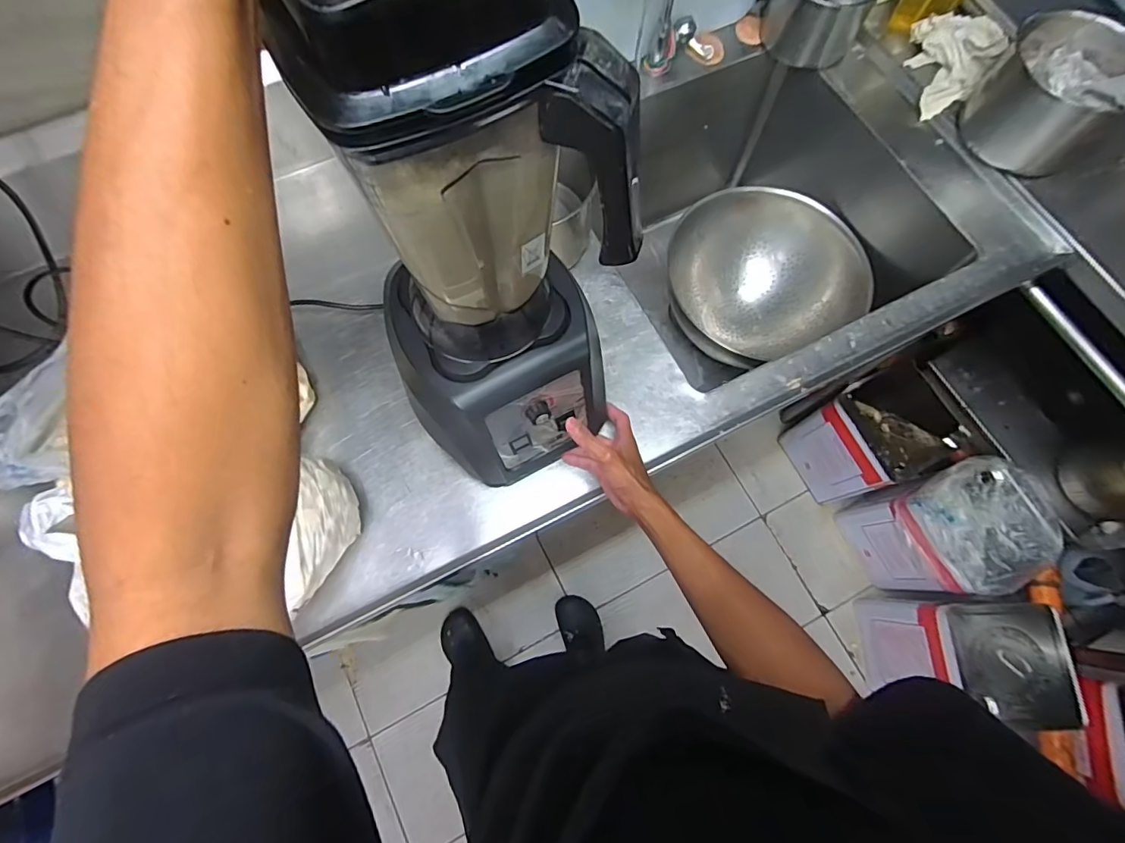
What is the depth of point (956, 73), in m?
0.801
